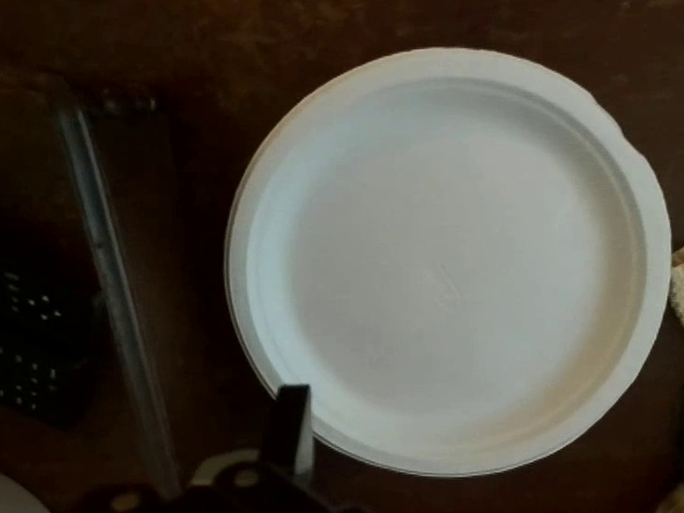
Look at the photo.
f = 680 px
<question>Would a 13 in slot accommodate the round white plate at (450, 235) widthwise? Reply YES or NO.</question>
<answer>YES</answer>
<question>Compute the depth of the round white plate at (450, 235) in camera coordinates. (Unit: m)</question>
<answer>That's 0.401 m.</answer>
